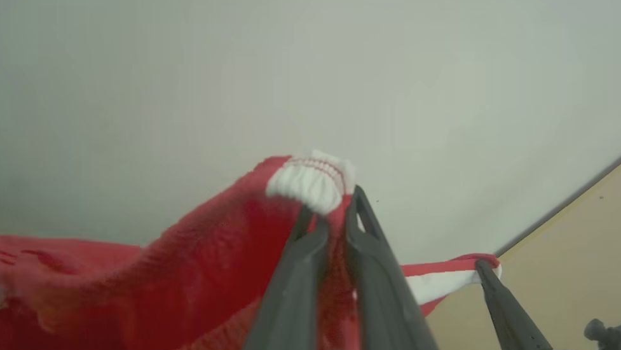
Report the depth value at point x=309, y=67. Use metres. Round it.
0.39 m
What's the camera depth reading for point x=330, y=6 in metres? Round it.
0.36 m
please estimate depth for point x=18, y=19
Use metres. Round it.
0.25 m
